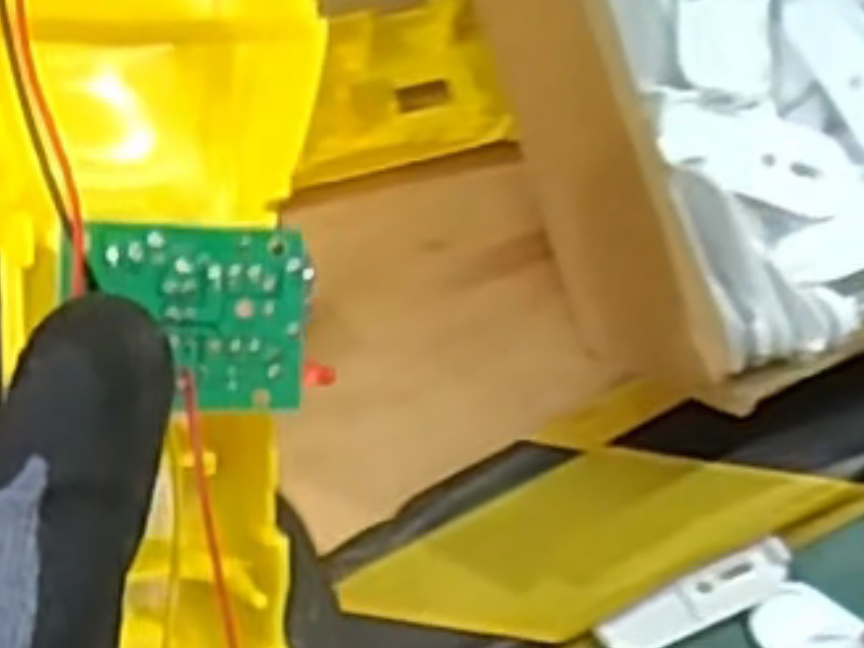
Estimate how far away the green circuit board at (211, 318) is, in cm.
21.6
